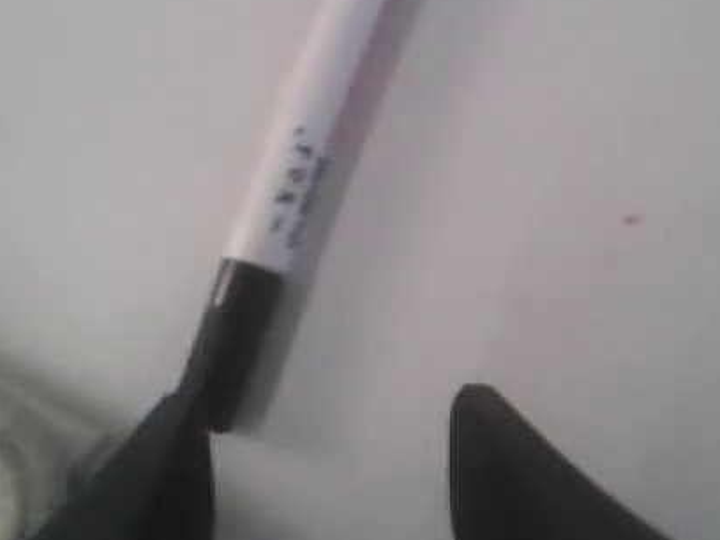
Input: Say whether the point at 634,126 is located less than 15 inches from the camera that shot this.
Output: Yes.
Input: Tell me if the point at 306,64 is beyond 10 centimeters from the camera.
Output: Yes.
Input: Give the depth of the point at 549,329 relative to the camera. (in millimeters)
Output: 176 millimeters.
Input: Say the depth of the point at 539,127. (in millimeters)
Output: 187 millimeters.
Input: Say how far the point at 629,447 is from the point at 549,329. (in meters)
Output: 0.026 meters.
